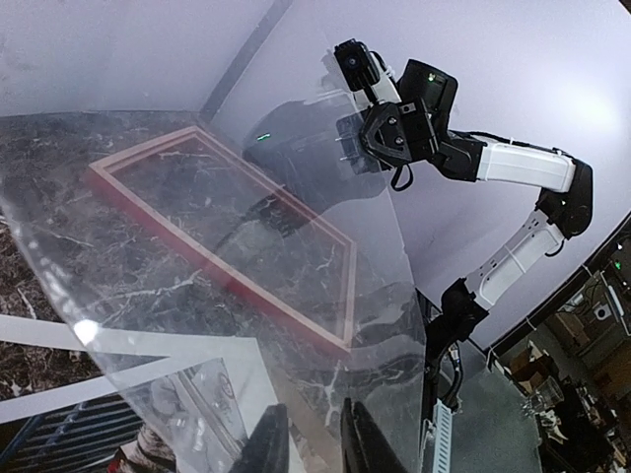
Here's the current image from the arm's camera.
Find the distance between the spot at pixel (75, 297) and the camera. 0.268 m
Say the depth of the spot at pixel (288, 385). 0.360 m
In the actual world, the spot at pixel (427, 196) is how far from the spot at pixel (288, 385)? 0.563 m
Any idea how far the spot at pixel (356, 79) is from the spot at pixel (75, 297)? 0.358 m
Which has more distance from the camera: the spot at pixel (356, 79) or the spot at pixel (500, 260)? the spot at pixel (500, 260)
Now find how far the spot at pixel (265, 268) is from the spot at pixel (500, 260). 0.392 m
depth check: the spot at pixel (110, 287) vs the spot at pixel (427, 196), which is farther the spot at pixel (427, 196)
